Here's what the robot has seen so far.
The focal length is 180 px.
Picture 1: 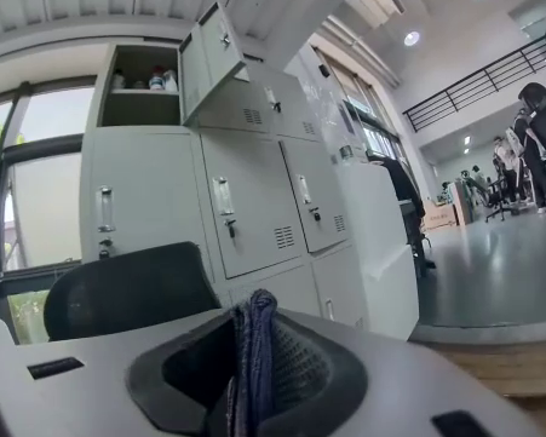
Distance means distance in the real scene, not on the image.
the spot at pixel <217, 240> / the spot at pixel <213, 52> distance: 0.54 metres
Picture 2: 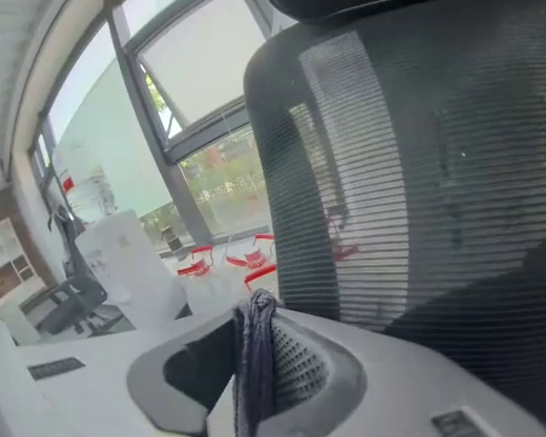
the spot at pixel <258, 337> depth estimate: 0.09 metres
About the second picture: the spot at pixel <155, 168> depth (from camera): 1.14 metres
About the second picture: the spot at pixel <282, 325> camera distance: 0.09 metres
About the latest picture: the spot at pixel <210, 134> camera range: 0.97 metres
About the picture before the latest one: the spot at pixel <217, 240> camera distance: 0.46 metres
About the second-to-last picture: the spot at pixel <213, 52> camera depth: 0.41 metres
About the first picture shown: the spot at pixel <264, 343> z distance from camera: 0.09 metres
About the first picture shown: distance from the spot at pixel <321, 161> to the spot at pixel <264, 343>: 0.80 metres
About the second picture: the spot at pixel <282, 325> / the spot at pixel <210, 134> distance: 1.09 metres
